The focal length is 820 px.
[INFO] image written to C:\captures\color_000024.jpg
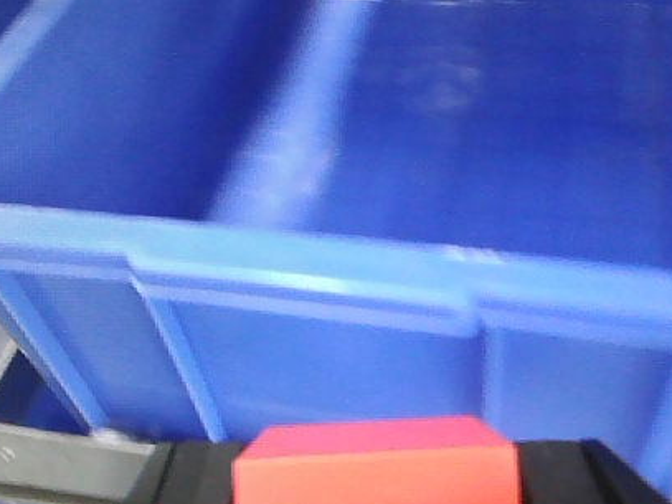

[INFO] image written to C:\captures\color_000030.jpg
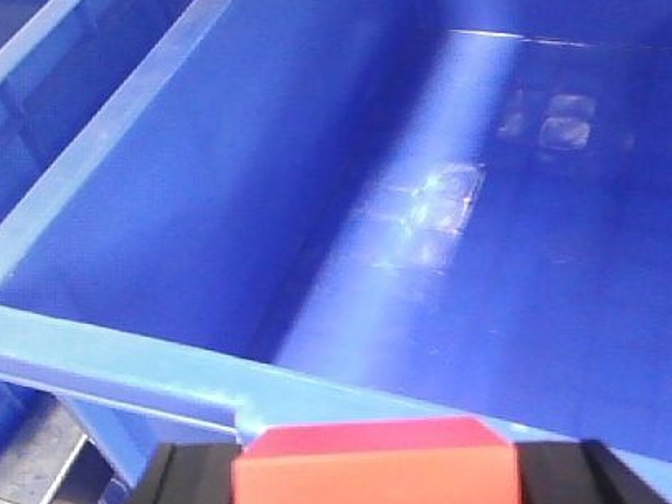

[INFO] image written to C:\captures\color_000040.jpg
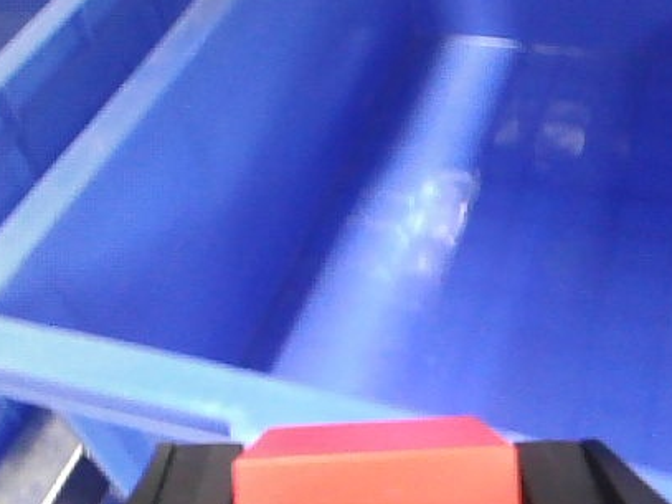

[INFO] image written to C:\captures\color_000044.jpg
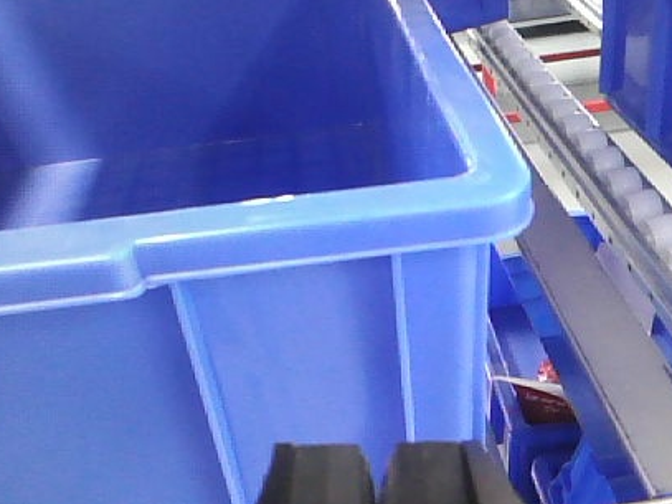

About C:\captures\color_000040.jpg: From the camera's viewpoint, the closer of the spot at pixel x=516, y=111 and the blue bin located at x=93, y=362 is the blue bin located at x=93, y=362.
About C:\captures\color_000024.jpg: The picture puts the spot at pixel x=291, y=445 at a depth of 102 mm.
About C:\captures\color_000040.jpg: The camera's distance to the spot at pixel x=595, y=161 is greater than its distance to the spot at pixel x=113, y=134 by 186 mm.
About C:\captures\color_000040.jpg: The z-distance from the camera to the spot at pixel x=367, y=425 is 109 mm.
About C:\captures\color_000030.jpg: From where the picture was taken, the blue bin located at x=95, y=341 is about 242 mm away.
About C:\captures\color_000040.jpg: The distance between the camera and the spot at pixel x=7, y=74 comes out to 385 mm.
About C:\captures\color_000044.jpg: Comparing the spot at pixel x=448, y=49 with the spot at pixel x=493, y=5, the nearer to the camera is the spot at pixel x=448, y=49.
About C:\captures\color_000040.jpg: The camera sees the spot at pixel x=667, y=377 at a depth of 397 mm.
